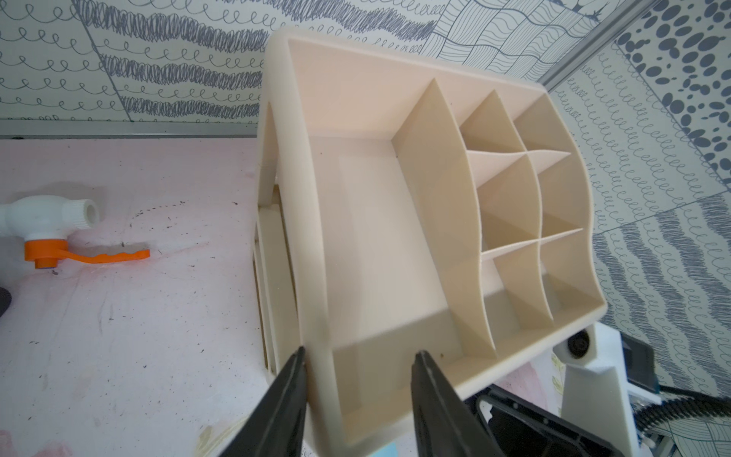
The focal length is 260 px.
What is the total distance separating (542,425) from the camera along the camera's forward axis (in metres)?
0.141

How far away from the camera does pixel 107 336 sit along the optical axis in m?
0.259

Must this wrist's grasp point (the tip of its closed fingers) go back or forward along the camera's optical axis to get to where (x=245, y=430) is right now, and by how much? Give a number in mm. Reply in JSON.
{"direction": "back", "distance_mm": 40}

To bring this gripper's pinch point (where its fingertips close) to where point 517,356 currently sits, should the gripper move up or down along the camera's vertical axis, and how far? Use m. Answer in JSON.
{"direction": "down", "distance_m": 0.020}

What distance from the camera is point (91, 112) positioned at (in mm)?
330

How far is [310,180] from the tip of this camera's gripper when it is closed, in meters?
0.068

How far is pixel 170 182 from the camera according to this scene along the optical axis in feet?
1.099

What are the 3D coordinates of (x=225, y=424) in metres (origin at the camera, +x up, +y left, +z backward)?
(-0.199, 0.142, -0.269)

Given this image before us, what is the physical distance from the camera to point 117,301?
0.892 ft

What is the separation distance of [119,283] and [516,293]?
0.387 m

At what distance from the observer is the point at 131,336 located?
26.6cm

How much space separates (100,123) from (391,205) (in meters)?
0.418

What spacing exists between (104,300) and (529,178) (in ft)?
1.341

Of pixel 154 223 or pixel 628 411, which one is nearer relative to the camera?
pixel 628 411

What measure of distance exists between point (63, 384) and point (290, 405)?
1.056 feet

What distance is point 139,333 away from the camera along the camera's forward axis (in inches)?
10.61

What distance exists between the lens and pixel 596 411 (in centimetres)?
16.9

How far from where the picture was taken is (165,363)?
269 millimetres

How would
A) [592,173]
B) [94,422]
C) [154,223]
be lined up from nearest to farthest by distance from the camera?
[94,422] < [154,223] < [592,173]

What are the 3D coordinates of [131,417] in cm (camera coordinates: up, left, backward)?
(-17.6, 22.0, -24.5)

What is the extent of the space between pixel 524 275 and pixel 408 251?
0.290ft

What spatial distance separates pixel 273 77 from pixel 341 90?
0.050 m

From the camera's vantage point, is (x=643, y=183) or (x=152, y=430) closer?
(x=152, y=430)

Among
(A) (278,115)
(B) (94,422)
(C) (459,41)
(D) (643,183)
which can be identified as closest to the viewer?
(A) (278,115)

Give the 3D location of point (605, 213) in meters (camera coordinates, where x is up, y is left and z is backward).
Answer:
(0.018, -0.533, -0.557)

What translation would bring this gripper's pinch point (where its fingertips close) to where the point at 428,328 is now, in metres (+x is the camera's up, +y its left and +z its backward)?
(-0.012, -0.042, -0.065)

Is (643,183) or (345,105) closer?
(345,105)
